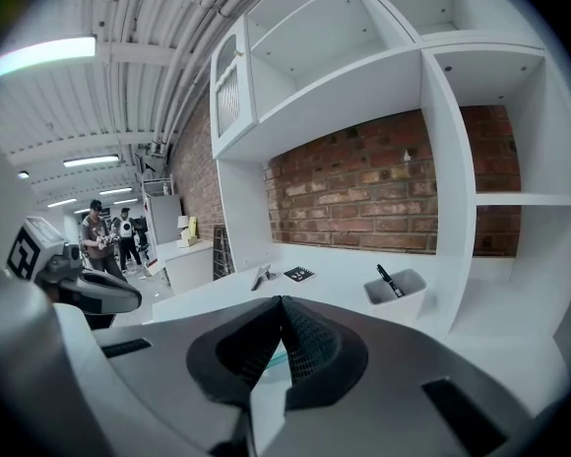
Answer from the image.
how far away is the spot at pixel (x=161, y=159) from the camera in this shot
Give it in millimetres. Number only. 2701
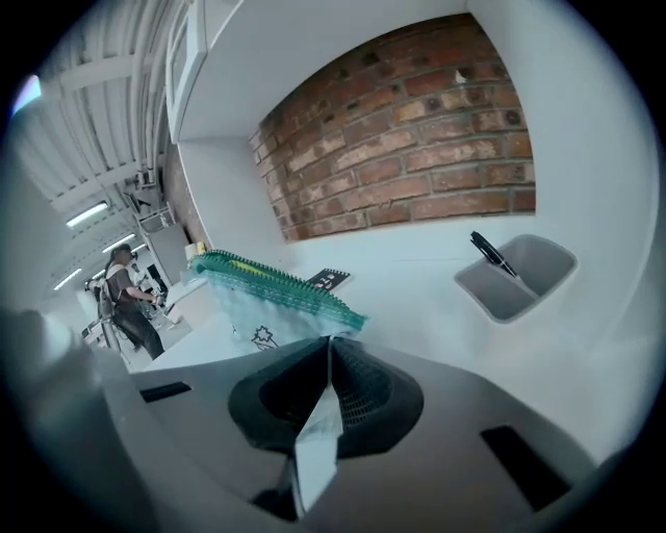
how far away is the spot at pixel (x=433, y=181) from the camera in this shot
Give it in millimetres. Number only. 306
